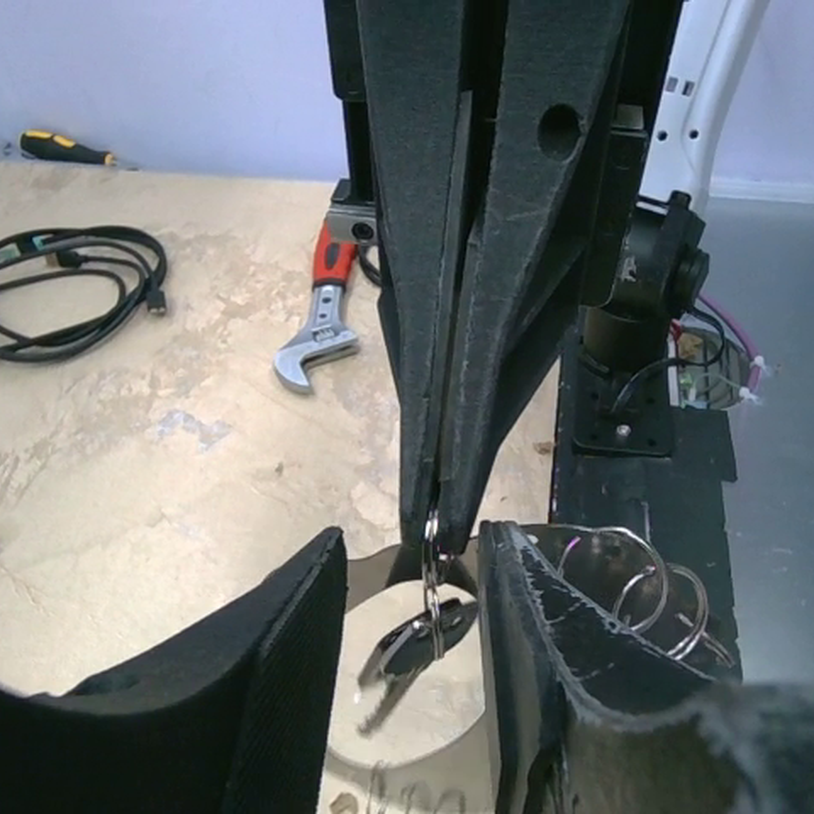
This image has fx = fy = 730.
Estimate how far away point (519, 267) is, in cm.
13.3
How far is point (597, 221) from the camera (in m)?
0.169
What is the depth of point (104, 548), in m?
0.466
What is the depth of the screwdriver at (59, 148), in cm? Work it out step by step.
True span: about 11.0 cm
Edge pixels: (20, 139), (114, 162)
Apparent span = sqrt((114 - 20)^2 + (162 - 139)^2) = 97 px
Depth = focal length * true span / apparent span = 730 * 11.0 / 97 = 82.8 cm
